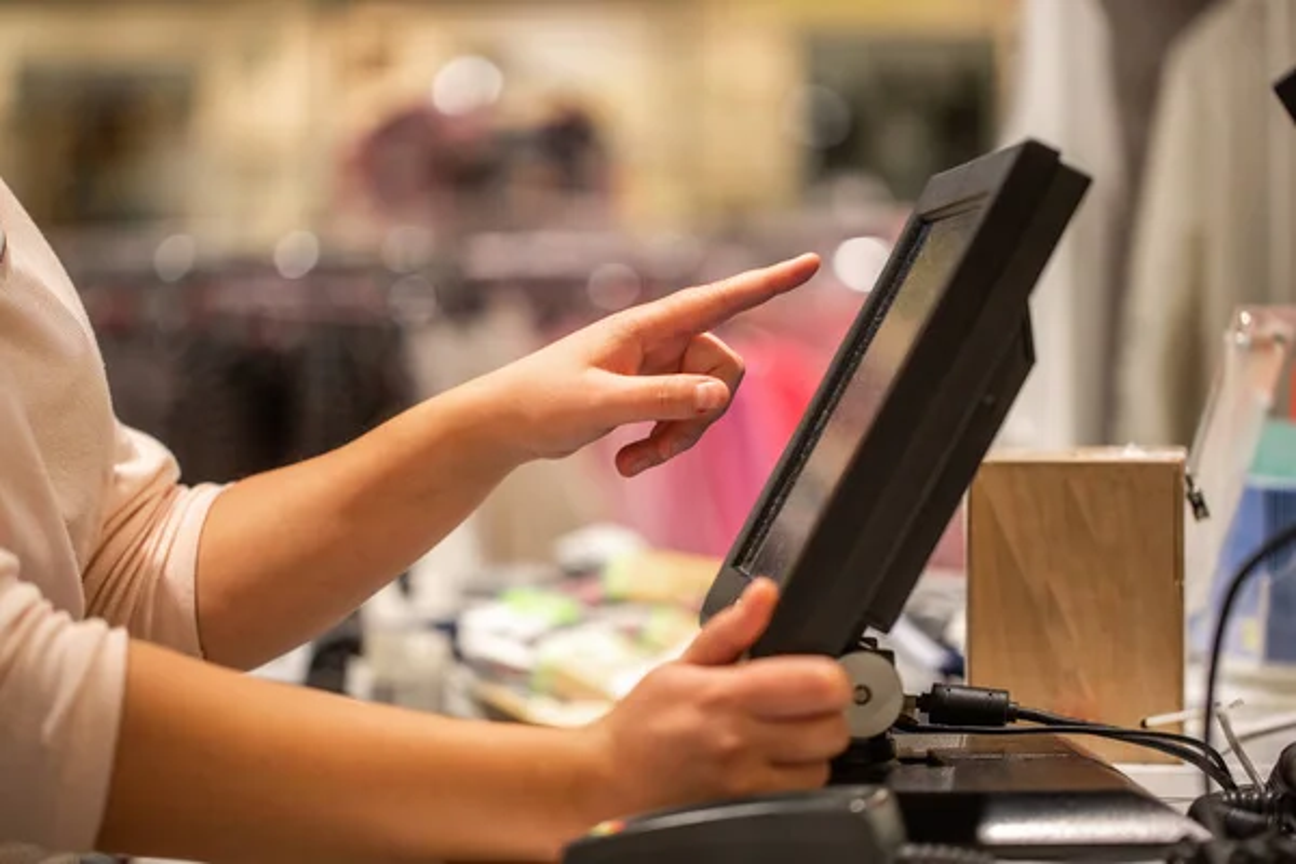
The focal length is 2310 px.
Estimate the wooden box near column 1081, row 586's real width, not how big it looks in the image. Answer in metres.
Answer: 0.14
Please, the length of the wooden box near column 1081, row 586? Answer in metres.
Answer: 0.19
